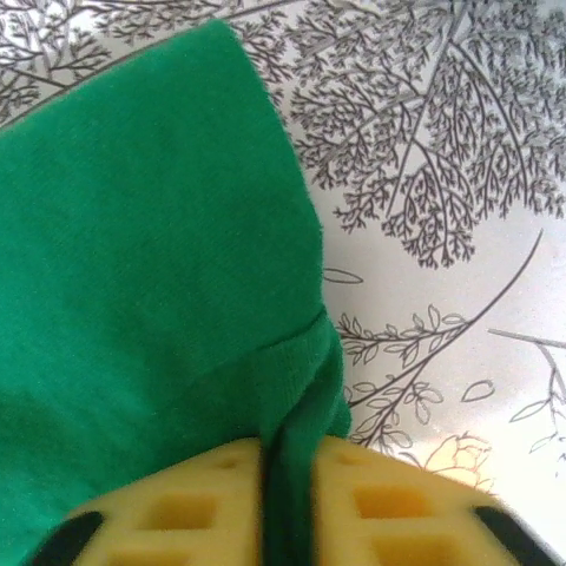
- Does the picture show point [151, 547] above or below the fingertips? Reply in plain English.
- In the picture, point [151, 547] is below the fingertips.
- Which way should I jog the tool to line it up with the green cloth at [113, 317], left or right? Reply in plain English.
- For the green cloth at [113, 317], it's left.
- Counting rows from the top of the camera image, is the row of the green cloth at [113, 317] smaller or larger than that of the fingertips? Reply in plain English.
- The row number is smaller for the green cloth at [113, 317].
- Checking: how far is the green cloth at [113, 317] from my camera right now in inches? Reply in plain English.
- Somewhere near 3.5 in.
